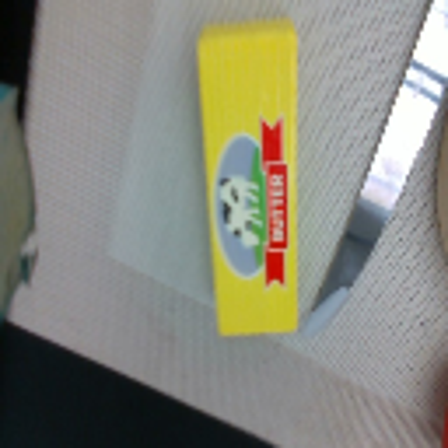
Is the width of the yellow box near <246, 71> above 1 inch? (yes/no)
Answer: Yes
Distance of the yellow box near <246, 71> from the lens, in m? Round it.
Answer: Depth: 0.16 meters.
